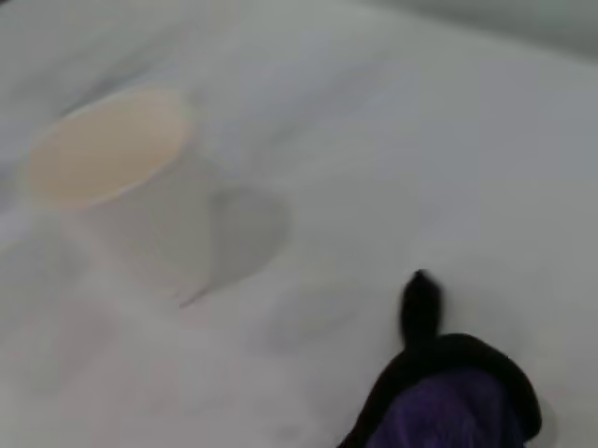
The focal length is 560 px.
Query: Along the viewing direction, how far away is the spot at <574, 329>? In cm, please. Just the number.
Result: 22
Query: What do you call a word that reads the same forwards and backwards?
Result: A palindrome
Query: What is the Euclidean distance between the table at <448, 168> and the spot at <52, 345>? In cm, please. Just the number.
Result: 21
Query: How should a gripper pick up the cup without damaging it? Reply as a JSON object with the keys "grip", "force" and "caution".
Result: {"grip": "close around the sides, or pinch the wall near the rim", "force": "light", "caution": "avoid squeezing hard, as thin walls may crumple, and keep it upright in case something is inside"}
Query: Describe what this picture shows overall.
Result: A plain, pale cup stands on a light surface with soft grey marbling, casting a shadow to its right. At the bottom edge is a purple and black object with a small dark tip sticking up. The whole image is rather blurry.
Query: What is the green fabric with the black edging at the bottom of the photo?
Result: The fabric is purple, not green; its purpose is unclear.
